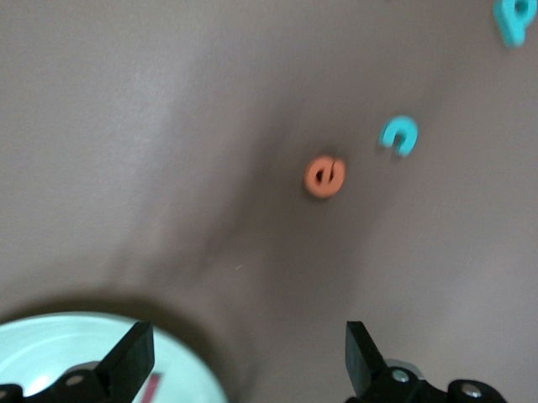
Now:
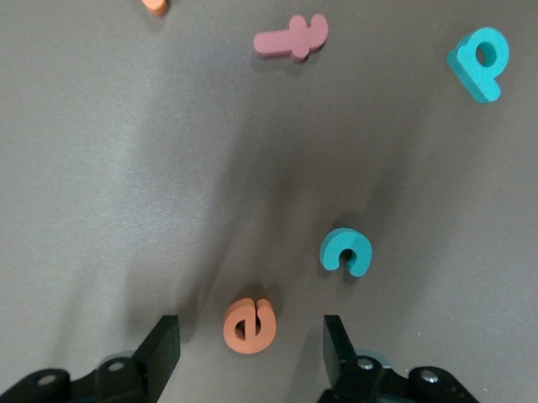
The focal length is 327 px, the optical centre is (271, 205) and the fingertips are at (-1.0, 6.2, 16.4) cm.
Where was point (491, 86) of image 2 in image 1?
[519, 32]
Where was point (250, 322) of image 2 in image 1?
[327, 172]
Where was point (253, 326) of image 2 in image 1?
[328, 175]
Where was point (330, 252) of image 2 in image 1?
[389, 132]
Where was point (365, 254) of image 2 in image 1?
[412, 138]
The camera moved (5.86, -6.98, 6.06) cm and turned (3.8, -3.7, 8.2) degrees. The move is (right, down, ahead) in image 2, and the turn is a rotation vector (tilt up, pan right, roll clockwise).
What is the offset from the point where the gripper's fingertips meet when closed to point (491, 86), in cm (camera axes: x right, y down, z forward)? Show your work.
In image 1: (519, 32)
Lens distortion: small
With the camera's turn undone = (519, 32) rotated by (-3.8, 3.7, -8.2) degrees = (517, 16)
Disparity in y = 16 − 86 = -70 px
Pixels from centre = 16 − 205 = -189 px
Depth = (focal length × move down − pixels from centre × move ahead) / disparity = (327 × (-6.98) − (-189) × 6.06) / (-70) = (-2282.46 − (-1145.34)) / (-70) = -1137.12 / (-70) = 16.2 cm
Right of the camera ≈ 11.1 cm
Down from the camera ≈ -6.0 cm
Offset = (right, down, depth) − fingertips = (11.1, -6.0, 16.2) − (-1.0, 6.2, 16.4) = (12.1, -12.2, -0.2) cm
Would closing now pinch that exact spot? no
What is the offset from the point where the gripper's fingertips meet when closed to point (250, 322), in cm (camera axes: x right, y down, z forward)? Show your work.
In image 1: (327, 172)
Lens distortion: small
With the camera's turn undone = (327, 172) rotated by (-3.8, 3.7, -8.2) degrees = (345, 184)
Disparity in y = 184 − 322 = -138 px
Pixels from centre = 184 − 205 = -21 px
Depth = (focal length × move down − pixels from centre × move ahead) / disparity = (327 × (-6.98) − (-21) × 6.06) / (-138) = (-2282.46 − (-127.26)) / (-138) = -2155.2 / (-138) = 15.6 cm
Right of the camera = (x − centre x) × depth / focal length = (250 − 271) × 15.6 / 327 = -1.0 cm
Down from the camera = (y − centre y) × depth / focal length = (322 − 205) × 15.6 / 327 = 5.6 cm
Offset = (right, down, depth) − fingertips = (-1.0, 5.6, 15.6) − (-1.0, 6.2, 16.4) = (0.0, -0.6, -0.8) cm
Would closing now pinch that exact spot? yes
